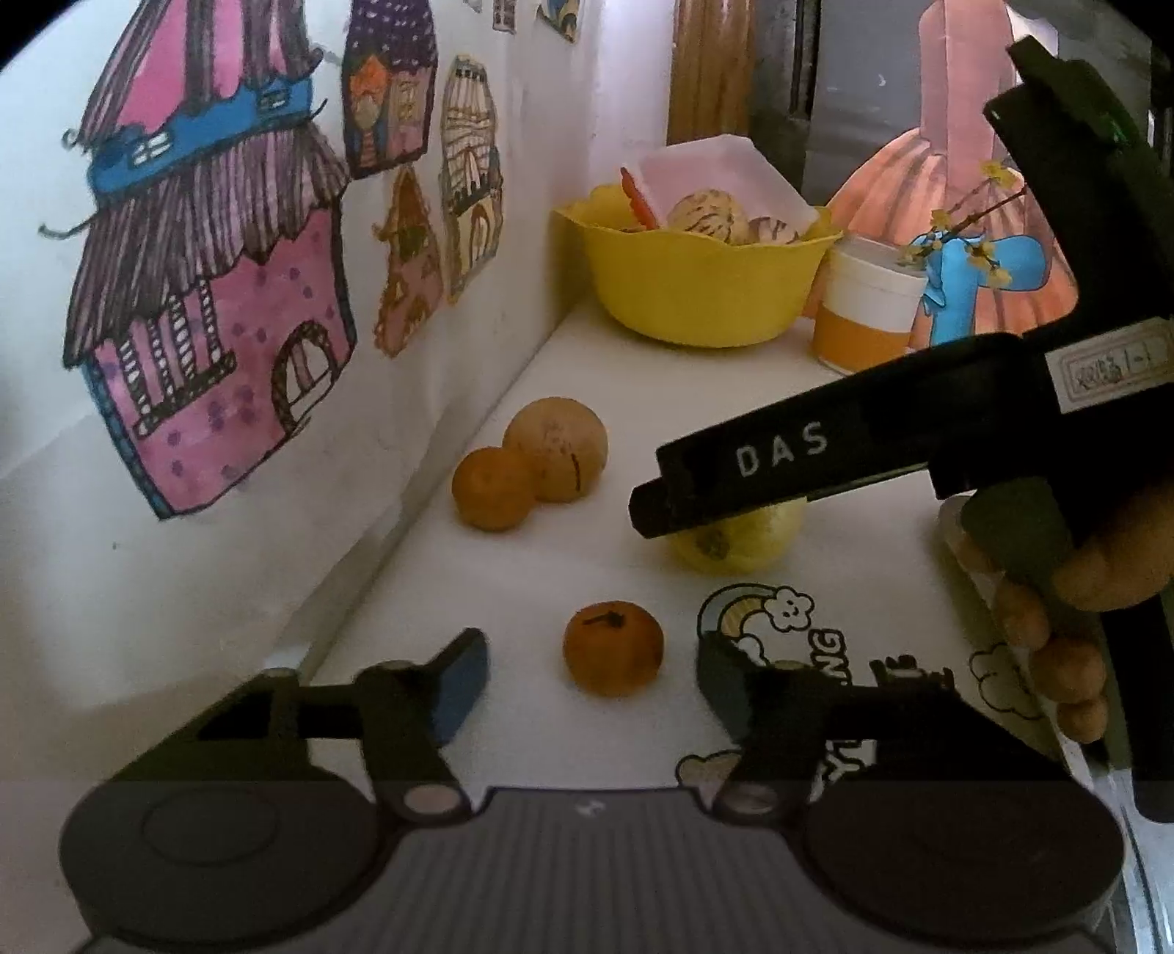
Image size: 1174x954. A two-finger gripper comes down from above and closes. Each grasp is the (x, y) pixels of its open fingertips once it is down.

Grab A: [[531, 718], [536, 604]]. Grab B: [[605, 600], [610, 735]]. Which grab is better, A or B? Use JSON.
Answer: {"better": "B", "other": "slips"}

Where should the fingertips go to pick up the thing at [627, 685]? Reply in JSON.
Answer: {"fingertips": [[531, 644], [690, 669]]}

